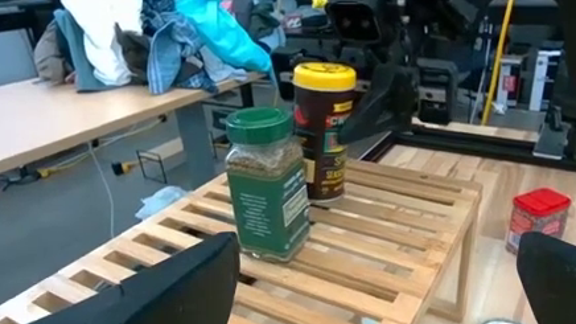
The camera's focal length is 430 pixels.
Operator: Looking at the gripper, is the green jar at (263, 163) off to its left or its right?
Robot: Left
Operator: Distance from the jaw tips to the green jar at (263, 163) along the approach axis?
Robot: 17.2 cm
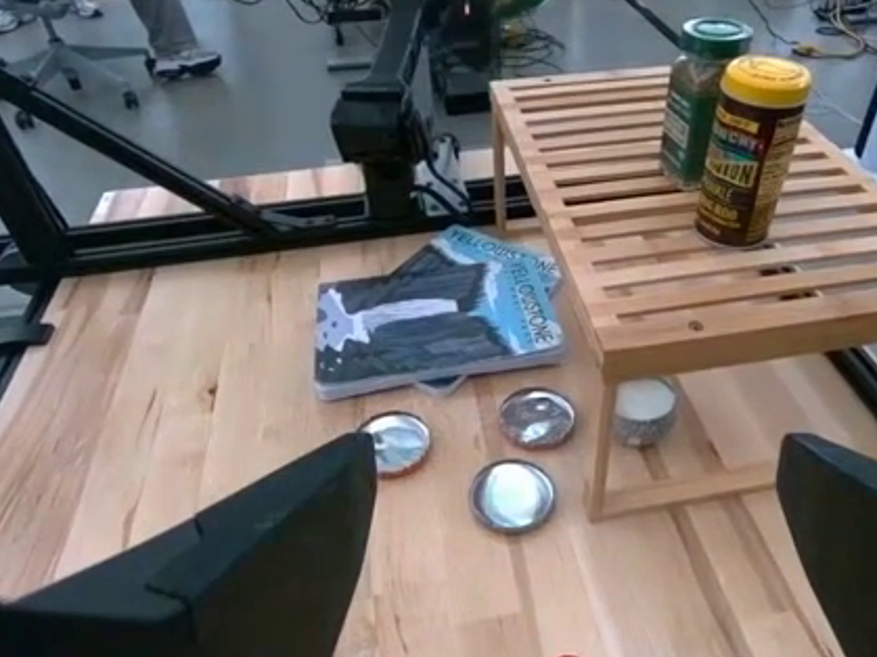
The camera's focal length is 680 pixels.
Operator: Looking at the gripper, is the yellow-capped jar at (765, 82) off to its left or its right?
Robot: Right
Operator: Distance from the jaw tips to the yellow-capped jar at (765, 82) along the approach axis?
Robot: 30.7 cm
